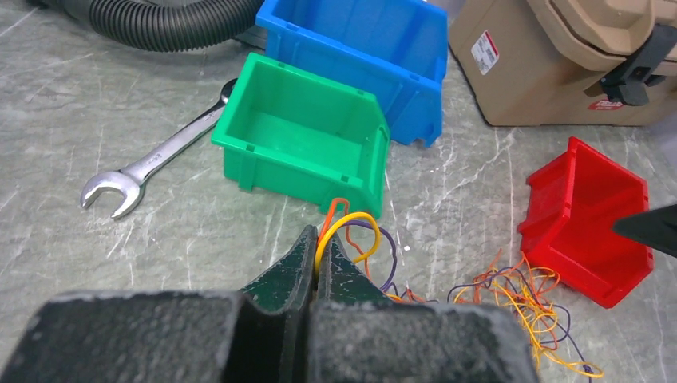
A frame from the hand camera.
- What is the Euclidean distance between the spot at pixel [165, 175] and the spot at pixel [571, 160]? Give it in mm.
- 479 millimetres.
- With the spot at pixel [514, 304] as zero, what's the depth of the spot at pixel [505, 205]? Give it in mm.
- 76 millimetres.
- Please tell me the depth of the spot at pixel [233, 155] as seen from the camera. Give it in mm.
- 327 millimetres.
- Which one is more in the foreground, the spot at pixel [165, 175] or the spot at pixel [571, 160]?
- The spot at pixel [165, 175].
